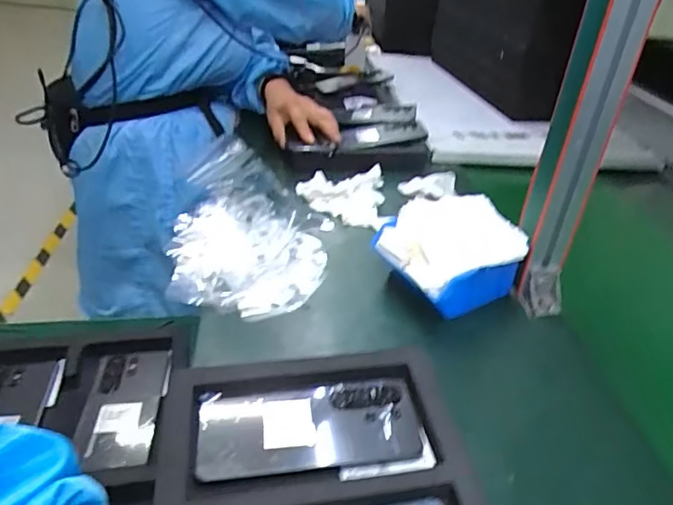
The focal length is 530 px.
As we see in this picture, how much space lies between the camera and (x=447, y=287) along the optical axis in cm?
53.8

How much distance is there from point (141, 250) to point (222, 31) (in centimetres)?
42.6

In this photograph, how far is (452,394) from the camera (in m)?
0.457

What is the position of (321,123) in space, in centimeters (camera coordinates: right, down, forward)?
(-2.3, -21.5, 89.1)

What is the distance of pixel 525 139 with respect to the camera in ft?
3.288

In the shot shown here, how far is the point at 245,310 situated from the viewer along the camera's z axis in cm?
56.0

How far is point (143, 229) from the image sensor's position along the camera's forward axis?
1019 millimetres

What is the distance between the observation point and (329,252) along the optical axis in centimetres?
67.3

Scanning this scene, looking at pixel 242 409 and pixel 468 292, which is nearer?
pixel 242 409

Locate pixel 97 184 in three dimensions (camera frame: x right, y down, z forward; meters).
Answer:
(-0.424, -0.121, 0.982)

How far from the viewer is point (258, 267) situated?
62.8 cm

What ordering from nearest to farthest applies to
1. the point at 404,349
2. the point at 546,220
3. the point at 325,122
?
the point at 404,349 < the point at 546,220 < the point at 325,122

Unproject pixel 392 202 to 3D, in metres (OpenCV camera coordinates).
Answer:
(0.084, -0.075, 0.790)

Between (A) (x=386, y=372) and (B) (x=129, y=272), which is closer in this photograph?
(A) (x=386, y=372)

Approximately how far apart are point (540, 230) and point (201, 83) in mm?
740

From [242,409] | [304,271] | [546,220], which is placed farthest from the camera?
[304,271]

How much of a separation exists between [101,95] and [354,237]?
55.9cm

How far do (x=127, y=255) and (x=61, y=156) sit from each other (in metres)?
0.207

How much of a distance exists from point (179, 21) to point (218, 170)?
0.468m

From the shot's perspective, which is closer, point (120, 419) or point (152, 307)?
point (120, 419)

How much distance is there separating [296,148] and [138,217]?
35.2 cm

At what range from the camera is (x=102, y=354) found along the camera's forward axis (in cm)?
67.5

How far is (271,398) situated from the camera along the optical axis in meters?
0.443
